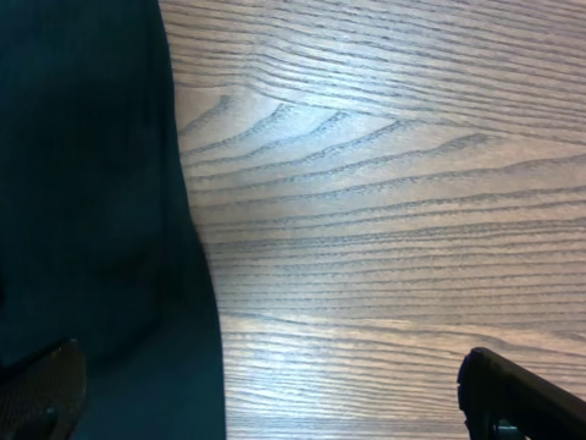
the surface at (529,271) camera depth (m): 0.257
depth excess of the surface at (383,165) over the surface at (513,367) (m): 0.143
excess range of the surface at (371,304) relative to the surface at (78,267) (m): 0.047
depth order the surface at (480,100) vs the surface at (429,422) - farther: surface at (429,422)
